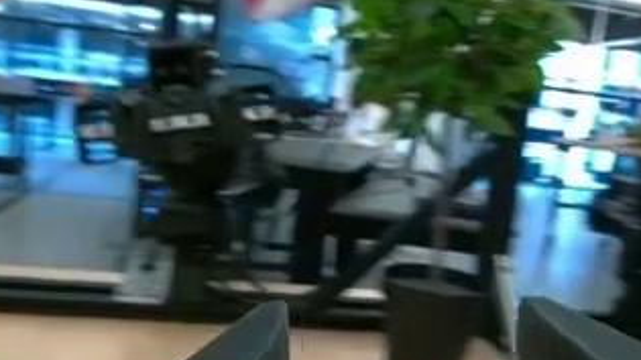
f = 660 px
farther item, the spot at [165, 62] vs the spot at [344, 161]	The spot at [344, 161].
depth of the spot at [94, 135]	0.59 metres.
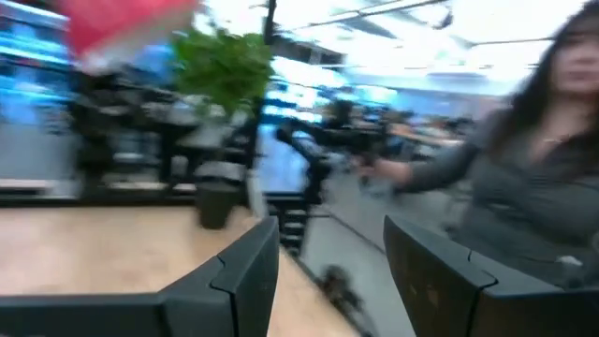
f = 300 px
farther item, the spot at [412, 107] vs the spot at [504, 227]	The spot at [412, 107].
depth of the spot at [356, 265]	2.53 metres.
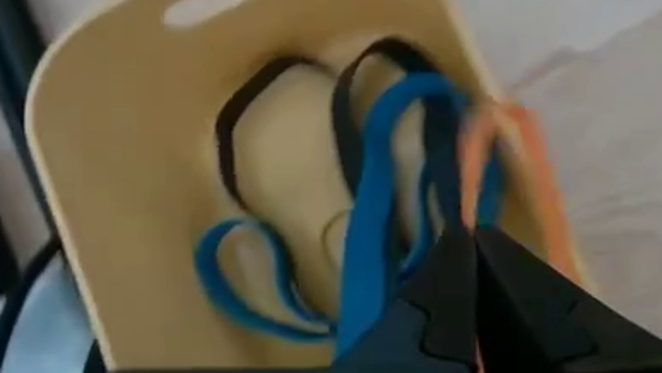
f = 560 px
depth of the spot at [212, 284]	0.22 metres.
